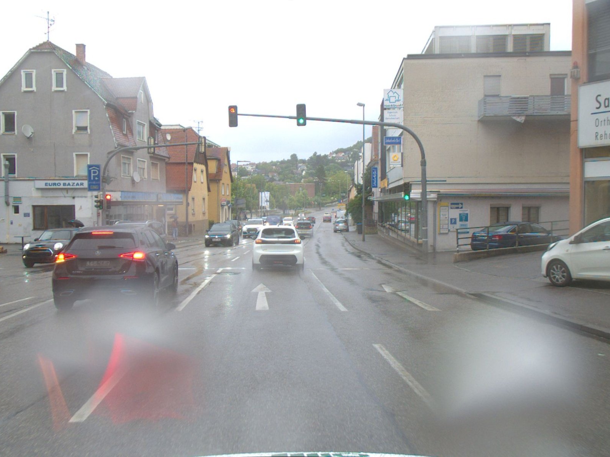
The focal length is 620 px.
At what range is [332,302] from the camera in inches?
471

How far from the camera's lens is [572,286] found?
13.3m

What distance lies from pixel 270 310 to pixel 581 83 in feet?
34.7

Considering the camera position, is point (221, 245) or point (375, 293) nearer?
point (375, 293)

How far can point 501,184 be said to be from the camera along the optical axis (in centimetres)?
3633

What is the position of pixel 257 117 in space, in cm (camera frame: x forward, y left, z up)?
(2977, 233, 514)

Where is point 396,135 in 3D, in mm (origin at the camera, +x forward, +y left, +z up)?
(36568, -5415, 5239)

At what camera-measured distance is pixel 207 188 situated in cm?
7120

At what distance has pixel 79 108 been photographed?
4266 centimetres

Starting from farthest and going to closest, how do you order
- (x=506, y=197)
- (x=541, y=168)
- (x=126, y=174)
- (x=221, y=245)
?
1. (x=126, y=174)
2. (x=221, y=245)
3. (x=541, y=168)
4. (x=506, y=197)

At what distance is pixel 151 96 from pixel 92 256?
4154cm

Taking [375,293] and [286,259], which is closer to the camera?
[375,293]

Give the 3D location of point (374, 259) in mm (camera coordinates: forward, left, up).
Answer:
(25978, -2908, -1228)

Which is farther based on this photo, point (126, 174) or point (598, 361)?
point (126, 174)

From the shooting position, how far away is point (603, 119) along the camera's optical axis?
15.3m

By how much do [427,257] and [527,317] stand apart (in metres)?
16.1

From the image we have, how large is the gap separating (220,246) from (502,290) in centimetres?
2810

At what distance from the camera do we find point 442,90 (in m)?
36.2

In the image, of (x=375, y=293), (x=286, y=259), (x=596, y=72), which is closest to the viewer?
(x=375, y=293)

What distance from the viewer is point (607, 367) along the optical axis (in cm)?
676

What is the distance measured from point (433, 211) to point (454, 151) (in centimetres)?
845

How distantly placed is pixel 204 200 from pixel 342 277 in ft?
176

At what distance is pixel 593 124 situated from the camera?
1559cm
